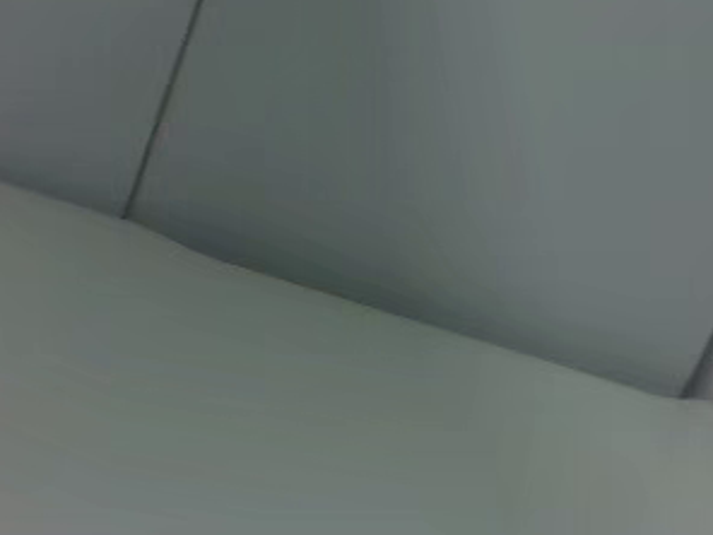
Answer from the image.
The camera's distance to the point at 391,247 is greater than its distance to the point at 61,249 by 5.3 inches.
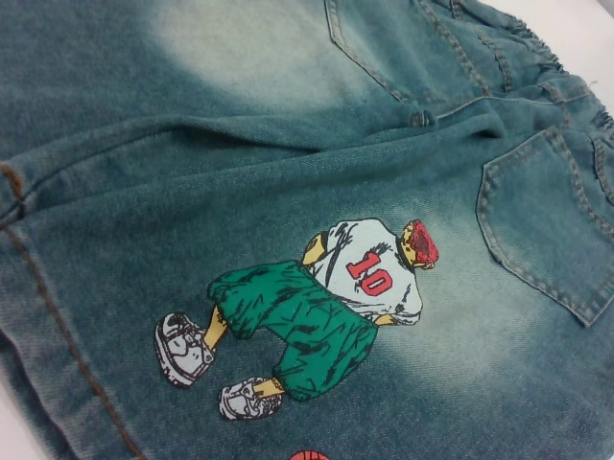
The camera's distance to the point at 604,319 is greater than its distance to the point at 362,245 by 3.0 inches.
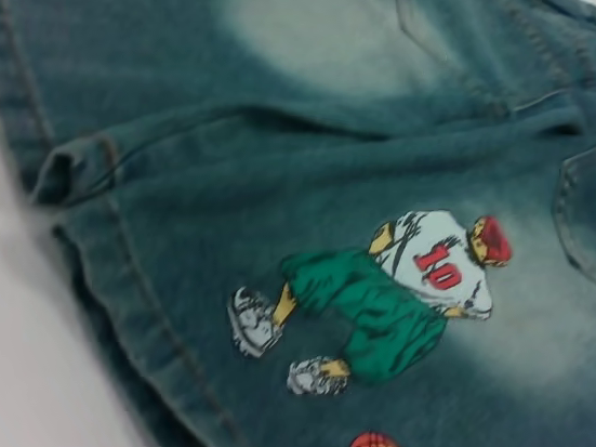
The camera's distance to the point at 380,14 is greater than its distance to the point at 237,304 by 6.7 inches.
